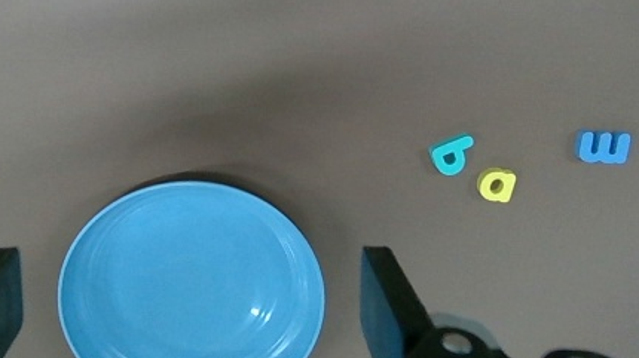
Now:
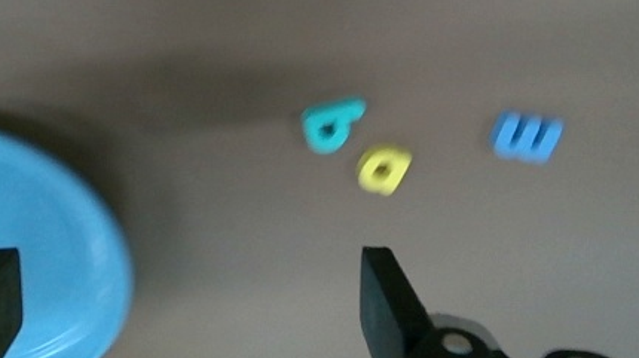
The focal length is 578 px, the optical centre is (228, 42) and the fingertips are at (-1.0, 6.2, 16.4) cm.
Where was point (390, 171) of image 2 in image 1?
[502, 185]
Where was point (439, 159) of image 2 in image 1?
[538, 172]
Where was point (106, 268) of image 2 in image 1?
[307, 278]
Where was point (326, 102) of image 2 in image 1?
[444, 139]
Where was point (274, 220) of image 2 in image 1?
[422, 233]
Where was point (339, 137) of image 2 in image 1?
[459, 163]
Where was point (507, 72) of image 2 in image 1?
[574, 99]
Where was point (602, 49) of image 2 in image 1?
out of view
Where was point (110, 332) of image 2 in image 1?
[316, 330]
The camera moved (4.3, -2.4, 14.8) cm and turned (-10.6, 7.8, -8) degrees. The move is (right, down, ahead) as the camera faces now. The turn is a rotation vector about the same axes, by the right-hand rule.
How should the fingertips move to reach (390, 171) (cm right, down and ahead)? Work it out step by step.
Match in image 1: (502, 185)
Lens distortion: small
Without the rotation = (502, 185) rotated by (10.6, -7.8, 8) degrees = (391, 99)
Shift in y = 99 − 171 = -72 px
Pixels from centre = 99 − 42 = 57 px
Depth = (focal length × move down − pixels from centre × move ahead) ÷ shift = (578 × (-2.4) − 57 × 14.8) ÷ (-72) = (-1387.2 − 843.6) ÷ (-72) = -2230.8 ÷ (-72) = 31.0 cm
Right of the camera = (x − centre x) × depth ÷ focal length = (390 − 228) × 31.0 ÷ 578 = 8.7 cm
Down from the camera = (y − centre y) × depth ÷ focal length = (171 − 42) × 31.0 ÷ 578 = 6.9 cm
Offset = (right, down, depth) − fingertips = (8.7, 6.9, 31.0) − (-1.0, 6.2, 16.4) = (9.7, 0.7, 14.6) cm
Between the fingers? no
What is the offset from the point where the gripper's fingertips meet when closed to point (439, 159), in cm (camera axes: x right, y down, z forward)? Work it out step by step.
Match in image 1: (538, 172)
Lens distortion: small
Without the rotation = (538, 172) rotated by (10.6, -7.8, 8) degrees = (424, 92)
Shift in y = 92 − 159 = -67 px
Pixels from centre = 92 − 42 = 50 px
Depth = (focal length × move down − pixels from centre × move ahead) ÷ shift = (578 × (-2.4) − 50 × 14.8) ÷ (-67) = (-1387.2 − 740) ÷ (-67) = -2127.2 ÷ (-67) = 31.7 cm
Right of the camera = (x − centre x) × depth ÷ focal length = (439 − 228) × 31.7 ÷ 578 = 11.6 cm
Down from the camera = (y − centre y) × depth ÷ focal length = (159 − 42) × 31.7 ÷ 578 = 6.4 cm
Offset = (right, down, depth) − fingertips = (11.6, 6.4, 31.7) − (-1.0, 6.2, 16.4) = (12.6, 0.2, 15.3) cm
Between the fingers? no
